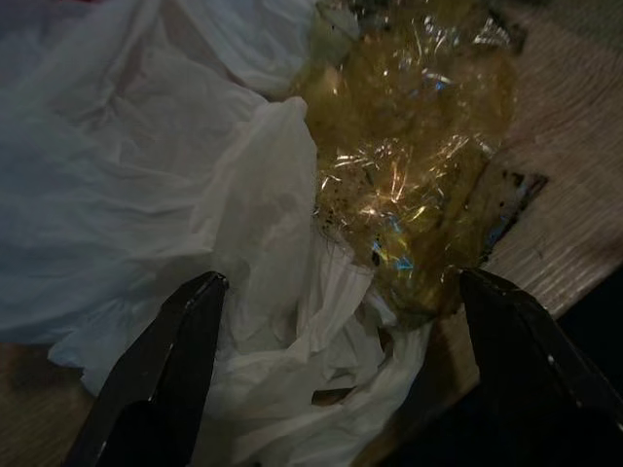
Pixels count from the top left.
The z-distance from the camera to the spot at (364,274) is 11.5 cm.
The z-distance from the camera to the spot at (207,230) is 9.8 cm.
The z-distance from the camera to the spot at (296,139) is 10.5 cm.
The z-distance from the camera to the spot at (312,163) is 10.7 cm.
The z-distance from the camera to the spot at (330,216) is 12.1 cm.
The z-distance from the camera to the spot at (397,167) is 12.3 cm.
